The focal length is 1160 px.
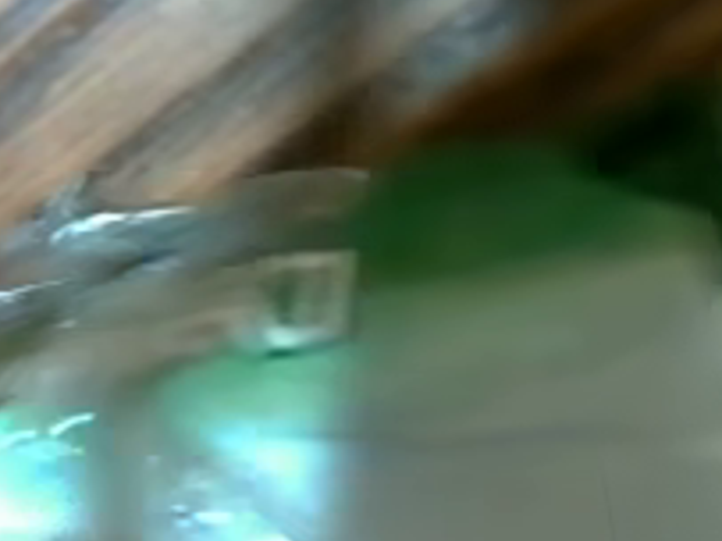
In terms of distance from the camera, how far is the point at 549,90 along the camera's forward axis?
6.7 centimetres

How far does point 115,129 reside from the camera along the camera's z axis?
73 mm

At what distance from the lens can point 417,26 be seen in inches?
2.62

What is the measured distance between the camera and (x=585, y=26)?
0.065 meters

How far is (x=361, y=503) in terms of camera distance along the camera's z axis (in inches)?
2.17

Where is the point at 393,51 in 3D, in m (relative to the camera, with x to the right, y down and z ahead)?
(0.002, -0.012, 0.067)

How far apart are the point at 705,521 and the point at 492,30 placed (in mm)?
30

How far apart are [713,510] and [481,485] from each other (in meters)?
0.011

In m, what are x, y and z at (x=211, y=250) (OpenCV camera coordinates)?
(-0.008, -0.001, 0.070)

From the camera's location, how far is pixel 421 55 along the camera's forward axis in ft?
0.221

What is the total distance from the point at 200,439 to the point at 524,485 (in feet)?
0.052

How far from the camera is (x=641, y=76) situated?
0.065 metres

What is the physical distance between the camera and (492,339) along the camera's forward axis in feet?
0.177

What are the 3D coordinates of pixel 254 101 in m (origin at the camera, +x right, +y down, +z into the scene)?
(-0.006, -0.010, 0.070)

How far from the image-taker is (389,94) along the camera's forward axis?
2.70 inches
